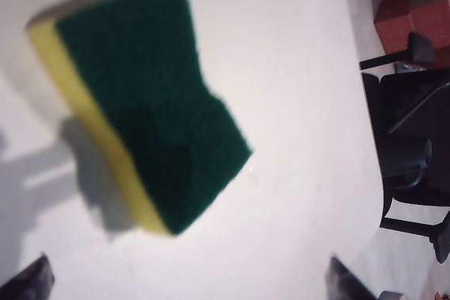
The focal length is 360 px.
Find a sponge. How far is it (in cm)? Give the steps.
Pixel: (120, 59)
Endpoints: (102, 1), (192, 222)
Span in pixels = sqrt((192 - 102)**2 + (222 - 1)**2) = 239 px
Real span ~ 10.3 cm
Depth = focal length * real span / span in pixels = 360 * 10.3 / 239 = 15.5 cm
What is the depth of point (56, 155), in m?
0.153
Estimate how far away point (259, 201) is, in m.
0.259
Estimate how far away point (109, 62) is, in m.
0.144
